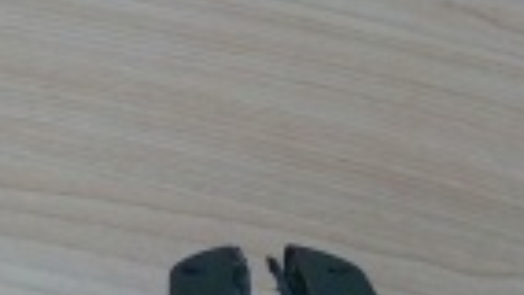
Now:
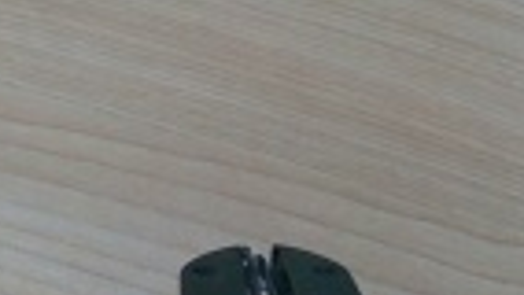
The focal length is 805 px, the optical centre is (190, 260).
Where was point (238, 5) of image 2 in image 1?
[227, 69]
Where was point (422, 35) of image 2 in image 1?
[400, 85]
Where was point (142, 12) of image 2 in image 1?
[139, 82]
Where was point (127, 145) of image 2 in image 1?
[129, 206]
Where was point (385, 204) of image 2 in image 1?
[371, 246]
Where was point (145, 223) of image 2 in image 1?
[149, 276]
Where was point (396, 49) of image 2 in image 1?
[377, 100]
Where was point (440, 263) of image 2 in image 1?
out of view
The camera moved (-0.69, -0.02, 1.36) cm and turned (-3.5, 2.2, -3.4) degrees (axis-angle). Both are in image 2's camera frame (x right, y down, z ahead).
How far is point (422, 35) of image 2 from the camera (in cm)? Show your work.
In image 1: (400, 85)
Lens distortion: small
With the camera's turn undone = (400, 85) rotated by (3.5, -2.2, 3.4) degrees = (382, 47)
Shift in x = 382 − 422 = -40 px
Pixels from centre = 382 − 190 = 192 px
Depth = (focal length × move right − pixels from centre × move ahead) / shift = (805 × (-0.69) − 192 × 1.36) / (-40) = (-555.45 − 261.12) / (-40) = -816.57 / (-40) = 20.4 cm
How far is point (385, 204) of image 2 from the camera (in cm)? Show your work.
In image 1: (371, 246)
Lens distortion: small
With the camera's turn undone = (371, 246) rotated by (3.5, -2.2, 3.4) degrees = (341, 207)
Shift in x = 341 − 385 = -44 px
Pixels from centre = 341 − 190 = 151 px
Depth = (focal length × move right − pixels from centre × move ahead) / shift = (805 × (-0.69) − 151 × 1.36) / (-44) = (-555.45 − 205.36) / (-44) = -760.81 / (-44) = 17.3 cm
